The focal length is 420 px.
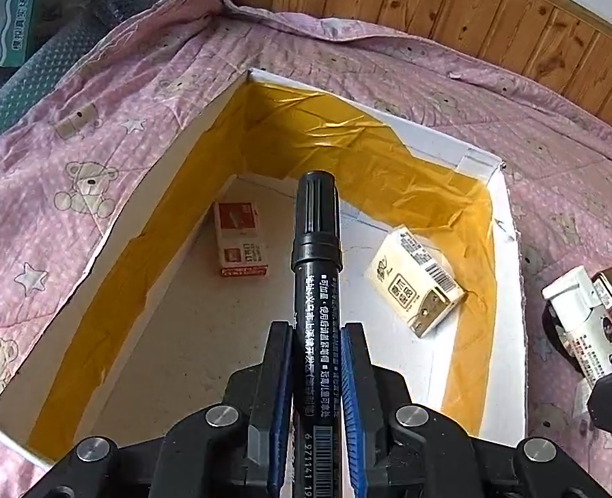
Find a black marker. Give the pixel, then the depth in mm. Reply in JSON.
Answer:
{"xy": [316, 282], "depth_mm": 124}

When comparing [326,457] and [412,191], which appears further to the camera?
[412,191]

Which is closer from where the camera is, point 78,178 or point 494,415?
point 494,415

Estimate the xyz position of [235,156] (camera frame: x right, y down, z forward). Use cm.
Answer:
(-6.4, -8.3, 37.0)

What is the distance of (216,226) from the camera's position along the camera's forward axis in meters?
0.344

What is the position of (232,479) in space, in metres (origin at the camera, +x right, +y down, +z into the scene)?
(-0.014, 0.043, 0.070)

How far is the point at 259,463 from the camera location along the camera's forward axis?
72 mm

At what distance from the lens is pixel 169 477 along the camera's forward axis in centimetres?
6.3

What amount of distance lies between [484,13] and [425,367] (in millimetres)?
576

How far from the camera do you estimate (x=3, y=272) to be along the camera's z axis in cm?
27.6

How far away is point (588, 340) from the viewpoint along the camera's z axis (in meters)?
0.103

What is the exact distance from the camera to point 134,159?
37.2 cm

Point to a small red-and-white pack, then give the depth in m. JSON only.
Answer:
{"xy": [240, 241], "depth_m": 0.338}

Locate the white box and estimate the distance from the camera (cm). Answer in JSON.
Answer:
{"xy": [510, 308], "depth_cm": 22.2}

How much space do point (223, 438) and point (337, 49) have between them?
64.6 cm

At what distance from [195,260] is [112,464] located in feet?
0.904

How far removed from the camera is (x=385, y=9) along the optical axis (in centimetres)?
60.0

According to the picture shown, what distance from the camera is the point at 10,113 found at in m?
0.383

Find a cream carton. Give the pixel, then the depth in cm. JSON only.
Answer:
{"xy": [413, 287], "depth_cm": 31.5}

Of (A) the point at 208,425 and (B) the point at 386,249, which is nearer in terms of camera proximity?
(A) the point at 208,425

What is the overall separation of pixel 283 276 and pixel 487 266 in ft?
0.526
